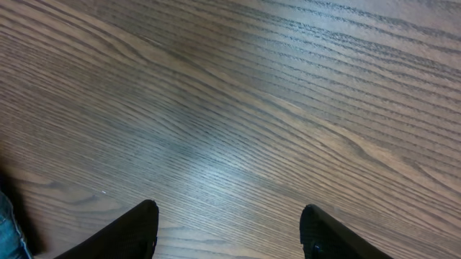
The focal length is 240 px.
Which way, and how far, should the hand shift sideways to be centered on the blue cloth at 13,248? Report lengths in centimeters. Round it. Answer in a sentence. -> For the fingers to line up with the blue cloth at 13,248, the hand should shift 21 centimeters to the left.
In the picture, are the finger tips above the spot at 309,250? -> Yes.
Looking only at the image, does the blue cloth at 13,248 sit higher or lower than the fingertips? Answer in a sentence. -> The blue cloth at 13,248 is lower in the image.
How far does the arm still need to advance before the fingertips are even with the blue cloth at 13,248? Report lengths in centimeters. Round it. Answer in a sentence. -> The remaining forward travel before the fingers are even with the blue cloth at 13,248 is 8 centimeters.
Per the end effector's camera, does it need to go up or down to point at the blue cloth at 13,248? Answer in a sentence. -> To aim directly at the blue cloth at 13,248, the end effector must shift, in its own camera frame, down.
